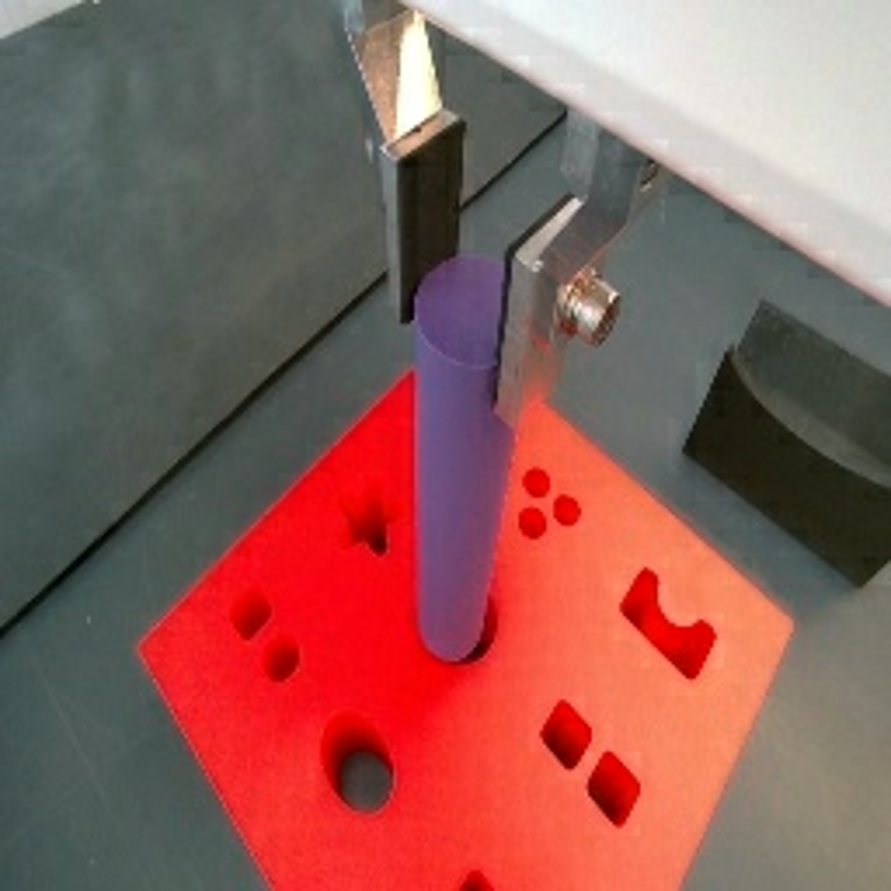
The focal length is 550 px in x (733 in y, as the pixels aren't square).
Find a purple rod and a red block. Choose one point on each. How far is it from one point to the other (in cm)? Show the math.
Purple rod: pixel (464, 450), depth ≈ 16.0 cm
Red block: pixel (621, 683), depth ≈ 25.7 cm
Gap across the image ≈ 11.5 cm
Depth gap = 25.7 - 16.0 = 9.7 cm
Distance = sqrt(gap across the image^2 + depth gap^2) = sqrt(11.5^2 + 9.7^2) = 15.0 cm
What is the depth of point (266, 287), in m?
0.398
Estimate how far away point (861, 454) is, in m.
0.374
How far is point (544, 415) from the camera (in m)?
0.329
